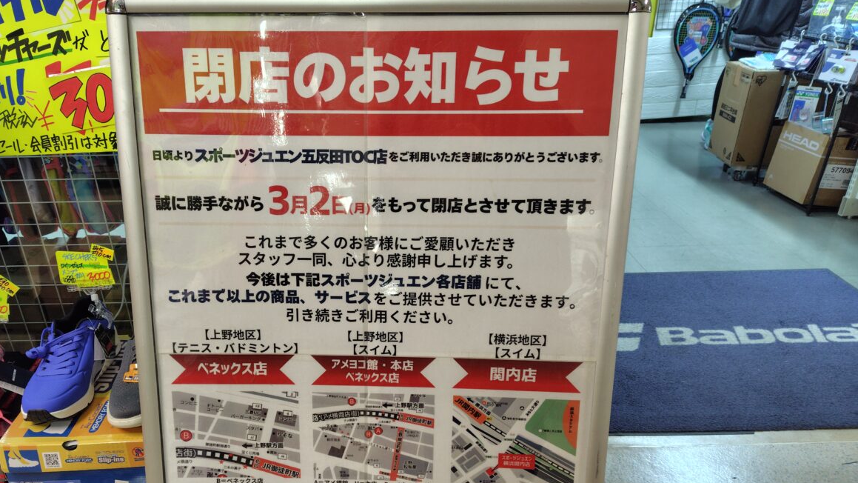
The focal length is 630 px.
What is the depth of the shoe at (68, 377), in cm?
109.5
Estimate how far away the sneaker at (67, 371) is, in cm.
109.5
